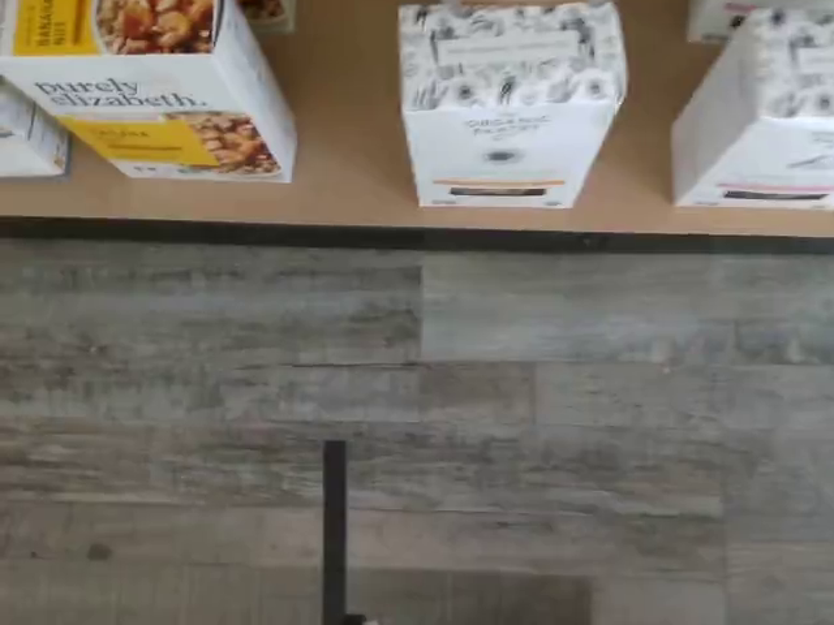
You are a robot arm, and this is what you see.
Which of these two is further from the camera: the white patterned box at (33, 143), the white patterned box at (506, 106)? The white patterned box at (33, 143)
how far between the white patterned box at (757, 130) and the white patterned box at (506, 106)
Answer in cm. 14.4 cm
